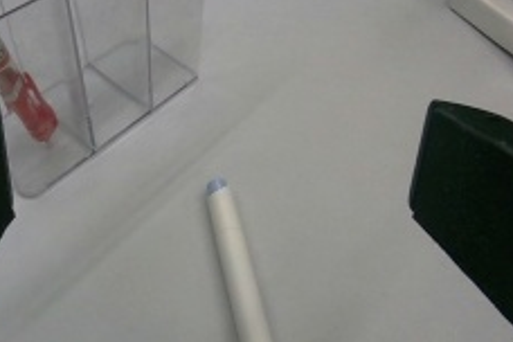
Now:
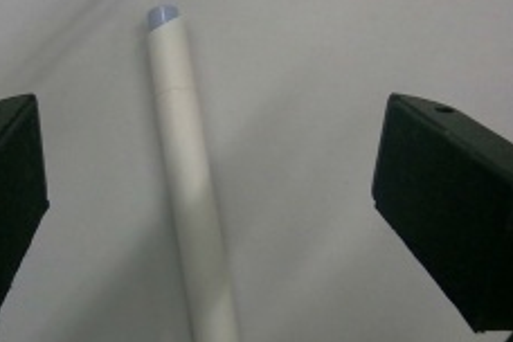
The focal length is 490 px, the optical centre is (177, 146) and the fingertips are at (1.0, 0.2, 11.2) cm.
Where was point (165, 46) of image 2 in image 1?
[220, 202]
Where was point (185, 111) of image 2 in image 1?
[238, 243]
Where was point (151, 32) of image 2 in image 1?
[210, 196]
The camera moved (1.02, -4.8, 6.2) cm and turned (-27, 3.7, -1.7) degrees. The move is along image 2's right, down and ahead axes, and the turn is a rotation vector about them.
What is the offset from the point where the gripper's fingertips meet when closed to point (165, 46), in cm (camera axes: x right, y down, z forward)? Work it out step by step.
Same point in image 1: (220, 202)
Lens distortion: small
Without the rotation = (220, 202) rotated by (27, -3.7, 1.7) degrees = (191, -36)
Shift in y = -36 - 46 = -82 px
Pixels from centre = -36 - 146 = -182 px
Depth = (focal length · move down - pixels from centre · move ahead) / shift = (490 · (-4.8) - (-182) · 6.2) / (-82) = (-2352 - (-1128.4)) / (-82) = -1223.6 / (-82) = 14.9 cm
Right of the camera = (x - centre x) · depth / focal length = (165 - 177) · 14.9 / 490 = -0.4 cm
Down from the camera = (y - centre y) · depth / focal length = (46 - 146) · 14.9 / 490 = -3.0 cm
From the fingertips = (right, down, depth) - fingertips = (-0.4, -3.0, 14.9) - (1.0, 0.2, 11.2) = (-1.4, -3.2, 3.7) cm
Would closing now pinch that exact spot? no
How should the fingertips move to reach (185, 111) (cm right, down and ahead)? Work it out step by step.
Same point in image 1: (238, 243)
Lens distortion: small
Without the rotation = (238, 243) rotated by (27, -3.7, 1.7) degrees = (207, 9)
Shift in y = 9 - 111 = -102 px
Pixels from centre = 9 - 146 = -137 px
Depth = (focal length · move down - pixels from centre · move ahead) / shift = (490 · (-4.8) - (-137) · 6.2) / (-102) = (-2352 - (-849.4)) / (-102) = -1502.6 / (-102) = 14.7 cm
Right of the camera = (x - centre x) · depth / focal length = (185 - 177) · 14.7 / 490 = 0.2 cm
Down from the camera = (y - centre y) · depth / focal length = (111 - 146) · 14.7 / 490 = -1.1 cm
From the fingertips = (right, down, depth) - fingertips = (0.2, -1.1, 14.7) - (1.0, 0.2, 11.2) = (-0.8, -1.3, 3.5) cm
Would closing now pinch that exact spot? no
